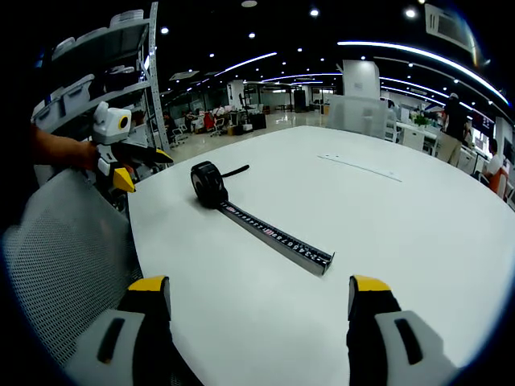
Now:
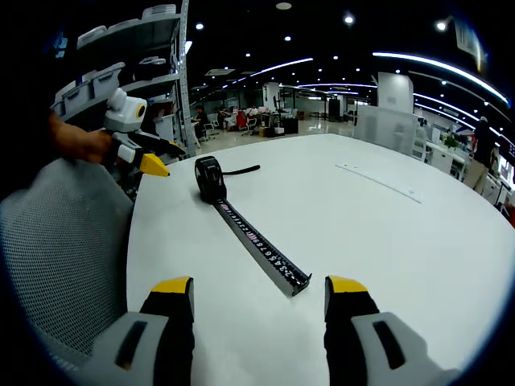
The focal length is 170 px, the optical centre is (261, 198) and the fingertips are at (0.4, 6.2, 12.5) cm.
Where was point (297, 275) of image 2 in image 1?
[321, 256]
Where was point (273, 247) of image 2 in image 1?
[293, 237]
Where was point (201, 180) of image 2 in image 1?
[200, 186]
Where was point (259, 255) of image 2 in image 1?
[282, 247]
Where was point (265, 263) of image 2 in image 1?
[290, 253]
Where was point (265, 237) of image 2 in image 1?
[282, 230]
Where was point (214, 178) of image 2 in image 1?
[216, 183]
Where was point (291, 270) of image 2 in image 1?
[315, 254]
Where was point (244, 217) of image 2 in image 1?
[253, 216]
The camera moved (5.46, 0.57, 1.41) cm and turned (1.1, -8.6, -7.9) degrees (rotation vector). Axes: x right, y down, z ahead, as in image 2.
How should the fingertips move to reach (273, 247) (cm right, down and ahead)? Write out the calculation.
Match in image 1: (293, 237)
Lens distortion: small
With the camera's turn undone = (293, 237) rotated by (-1.1, 8.6, 7.9) degrees = (314, 248)
Parallax in x = 314 − 273 = 41 px
Pixels from centre = 314 − 261 = 53 px
Depth = (focal length × move right − pixels from centre × move ahead) / parallax = (170 × 5.46 − 53 × 1.41) / 41 = (928.2 − 74.73) / 41 = 853.47 / 41 = 20.8 cm
Right of the camera ≈ 1.6 cm
Down from the camera ≈ 6.2 cm
Offset = (right, down, depth) − fingertips = (1.6, 6.2, 20.8) − (0.4, 6.2, 12.5) = (1.2, 0.0, 8.3) cm
Is that point where the fingertips would close? no
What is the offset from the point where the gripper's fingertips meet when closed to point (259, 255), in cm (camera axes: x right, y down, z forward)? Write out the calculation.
Match in image 1: (282, 247)
Lens distortion: small
With the camera's turn undone = (282, 247) rotated by (-1.1, 8.6, 7.9) degrees = (301, 256)
Parallax in x = 301 − 259 = 42 px
Pixels from centre = 301 − 261 = 40 px
Depth = (focal length × move right − pixels from centre × move ahead) / parallax = (170 × 5.46 − 40 × 1.41) / 42 = (928.2 − 56.4) / 42 = 871.8 / 42 = 20.8 cm
Right of the camera ≈ -0.2 cm
Down from the camera ≈ 7.2 cm
Offset = (right, down, depth) − fingertips = (-0.2, 7.2, 20.8) − (0.4, 6.2, 12.5) = (-0.6, 1.0, 8.3) cm
Is that point where the fingertips would close? no
